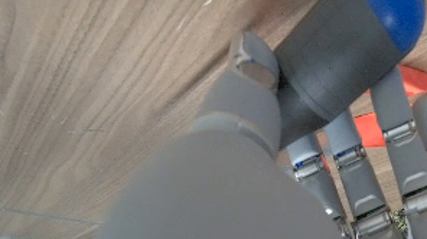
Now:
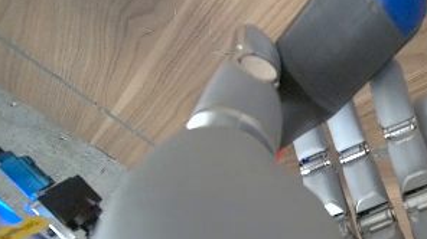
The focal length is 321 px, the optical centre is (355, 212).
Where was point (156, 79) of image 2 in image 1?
[6, 164]
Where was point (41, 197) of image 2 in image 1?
moved
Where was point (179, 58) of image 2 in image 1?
[26, 143]
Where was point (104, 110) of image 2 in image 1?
out of view
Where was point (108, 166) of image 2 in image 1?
out of view
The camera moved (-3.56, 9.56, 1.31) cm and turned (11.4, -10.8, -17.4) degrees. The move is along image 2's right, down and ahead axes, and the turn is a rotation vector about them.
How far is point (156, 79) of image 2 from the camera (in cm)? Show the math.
Match in image 1: (6, 164)
Lens distortion: small, but non-square pixels can throw off triangulation
Estimated depth ≈ 46.6 cm
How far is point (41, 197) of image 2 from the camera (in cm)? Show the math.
Match in image 1: it moved, so can't triangulate
Estimated depth ≈ 19.1 cm
